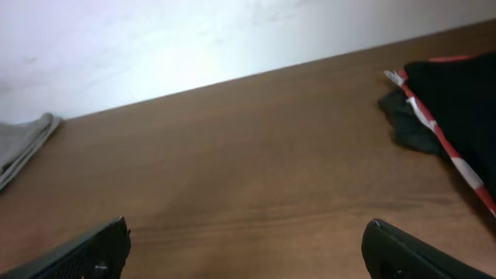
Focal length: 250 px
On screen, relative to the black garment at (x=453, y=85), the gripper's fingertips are lower.
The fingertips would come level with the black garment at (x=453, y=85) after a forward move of 0.298 m.
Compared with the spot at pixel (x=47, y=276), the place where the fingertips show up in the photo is higher.
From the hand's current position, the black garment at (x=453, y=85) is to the right.
